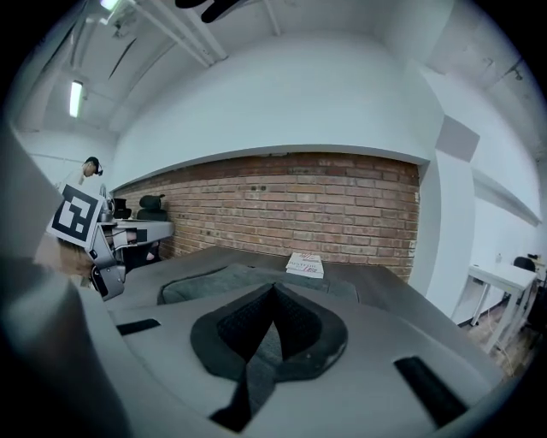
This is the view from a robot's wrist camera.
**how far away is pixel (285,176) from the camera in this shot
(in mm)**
around 799 mm

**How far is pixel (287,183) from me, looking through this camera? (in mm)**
around 796 mm

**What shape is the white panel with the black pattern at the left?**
Square

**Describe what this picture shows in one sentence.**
A fisheye view from a gripper shows a dark surface with a small pale stack on it, in a white room with a strip of brick wall and a person standing at the left.

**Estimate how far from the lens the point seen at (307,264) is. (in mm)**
around 628 mm

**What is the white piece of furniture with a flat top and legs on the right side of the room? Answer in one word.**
Table

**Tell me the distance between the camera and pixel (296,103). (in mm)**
around 629 mm

